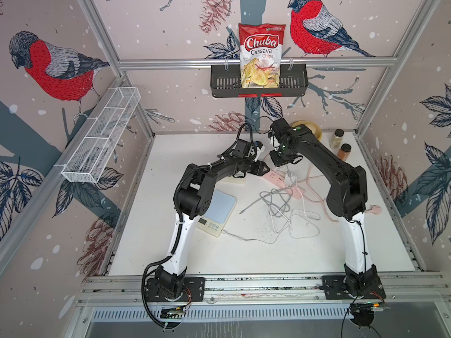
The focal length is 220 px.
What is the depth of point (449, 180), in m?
0.74
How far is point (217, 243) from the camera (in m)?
0.85
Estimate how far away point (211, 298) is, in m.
0.73
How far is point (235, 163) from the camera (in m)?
0.79
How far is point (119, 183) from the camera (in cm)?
97.9
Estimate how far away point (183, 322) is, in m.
0.69
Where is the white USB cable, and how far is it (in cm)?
(275, 242), 85.3 cm
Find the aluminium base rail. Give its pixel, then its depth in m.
(421, 287), 0.760 m
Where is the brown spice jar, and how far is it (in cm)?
(343, 153), 103.5 cm
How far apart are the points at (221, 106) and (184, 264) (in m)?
0.77
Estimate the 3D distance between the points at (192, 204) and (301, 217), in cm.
50.5
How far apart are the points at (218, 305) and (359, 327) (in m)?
0.45
